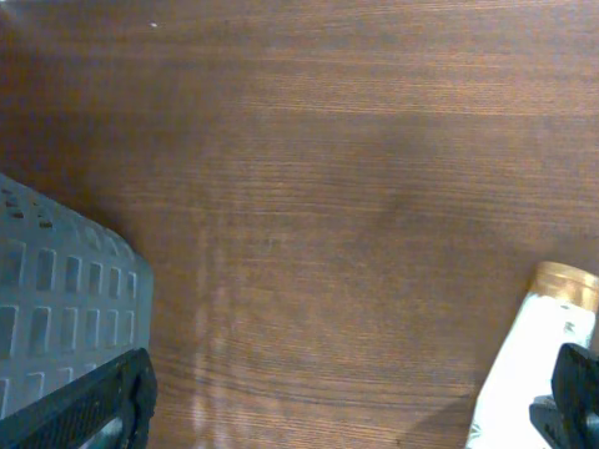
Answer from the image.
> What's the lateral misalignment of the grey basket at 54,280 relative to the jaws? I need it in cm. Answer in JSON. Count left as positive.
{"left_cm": 18.4}
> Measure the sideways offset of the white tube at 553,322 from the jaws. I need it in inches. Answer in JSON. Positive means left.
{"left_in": -5.8}
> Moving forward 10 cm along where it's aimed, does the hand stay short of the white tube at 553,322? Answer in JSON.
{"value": true}
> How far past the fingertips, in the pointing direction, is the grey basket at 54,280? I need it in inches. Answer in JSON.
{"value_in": 5.3}
